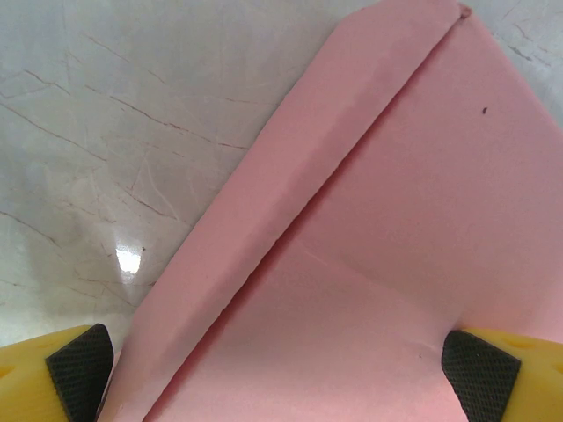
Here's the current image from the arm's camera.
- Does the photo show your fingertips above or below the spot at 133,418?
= above
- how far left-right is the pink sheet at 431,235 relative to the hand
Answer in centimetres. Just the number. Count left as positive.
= -3.5
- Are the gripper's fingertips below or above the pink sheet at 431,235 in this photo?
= below
